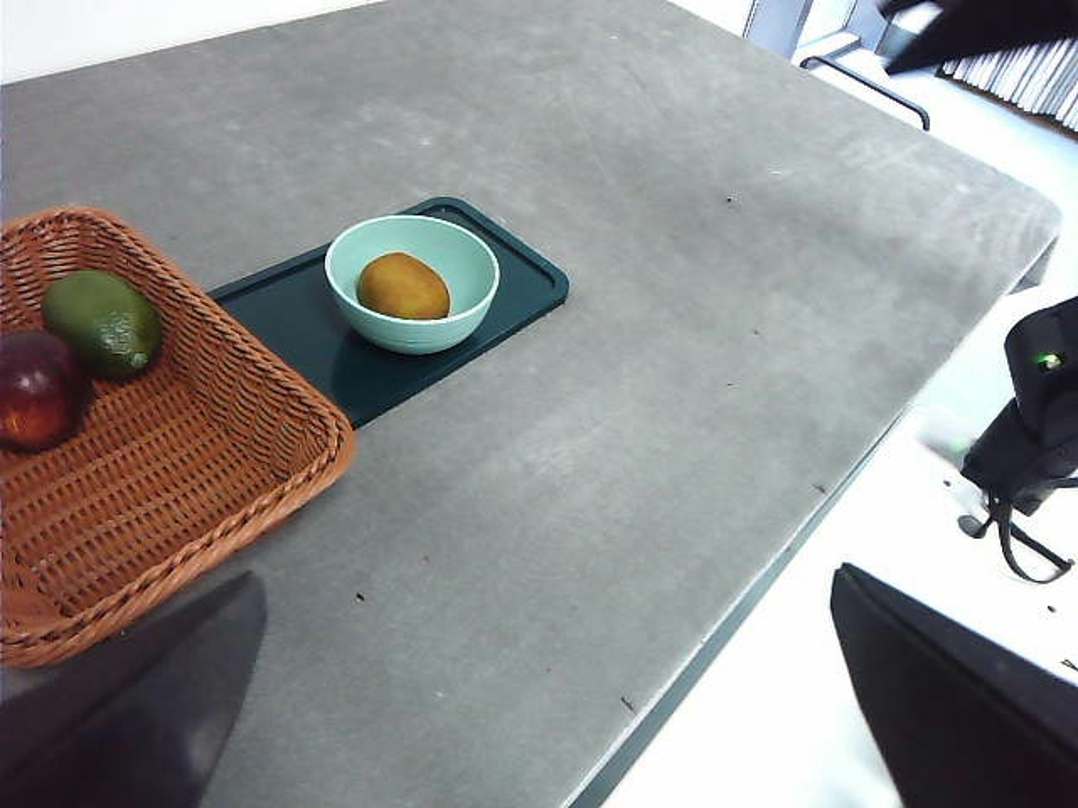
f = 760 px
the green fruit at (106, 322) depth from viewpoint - 45.6 cm
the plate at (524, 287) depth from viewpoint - 62.8 cm
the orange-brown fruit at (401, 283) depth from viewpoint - 53.6 cm
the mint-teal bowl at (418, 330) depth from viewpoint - 52.0 cm
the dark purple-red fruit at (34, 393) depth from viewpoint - 41.5 cm
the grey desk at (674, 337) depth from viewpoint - 62.2 cm
